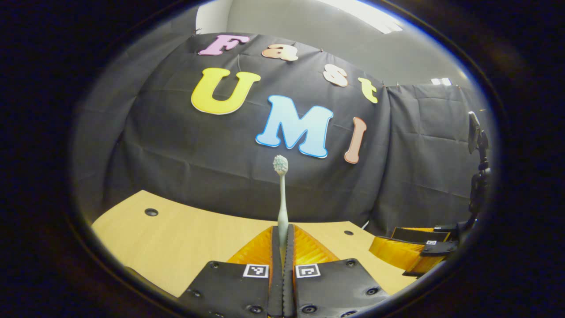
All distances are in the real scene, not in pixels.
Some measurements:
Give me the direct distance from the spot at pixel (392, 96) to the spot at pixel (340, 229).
1531 mm
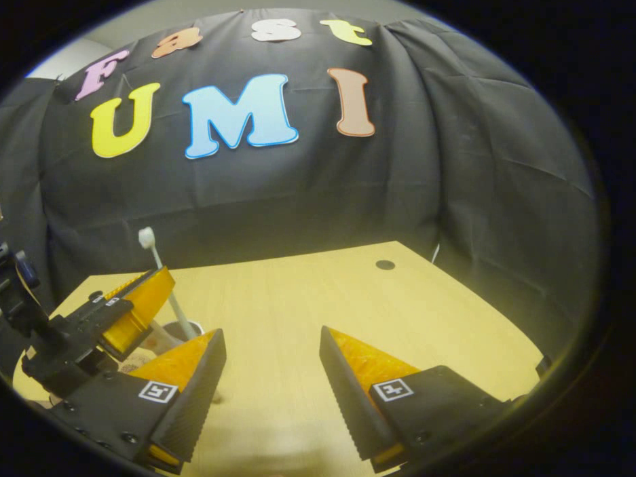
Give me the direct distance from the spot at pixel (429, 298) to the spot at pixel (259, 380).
366 mm
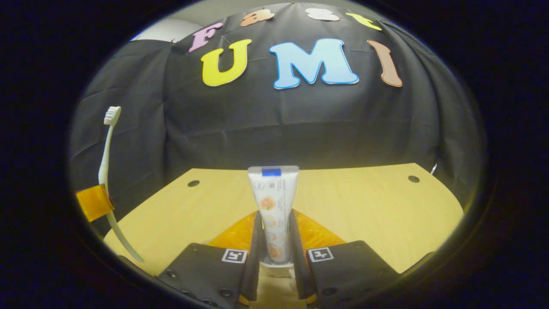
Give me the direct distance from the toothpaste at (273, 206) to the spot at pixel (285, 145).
475 mm
